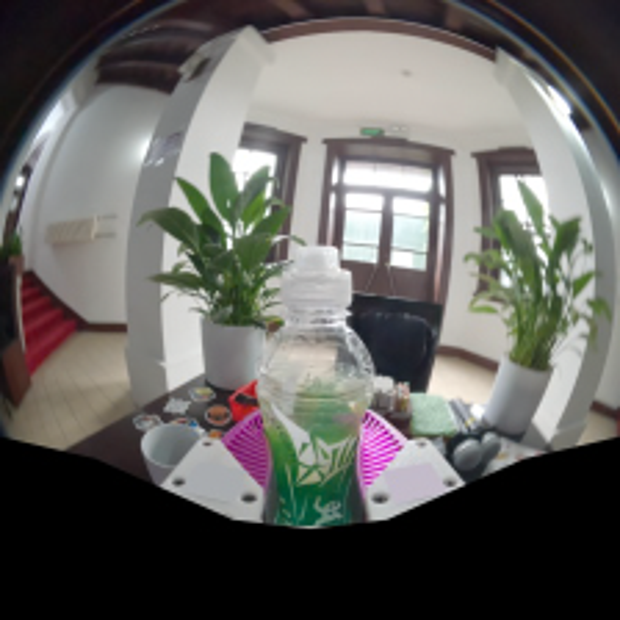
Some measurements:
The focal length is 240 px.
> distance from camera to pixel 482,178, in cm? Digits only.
210.4
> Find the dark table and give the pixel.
125,435
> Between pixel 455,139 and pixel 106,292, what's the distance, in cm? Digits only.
493.6
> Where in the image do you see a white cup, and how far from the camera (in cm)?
172,444, 23.5 cm
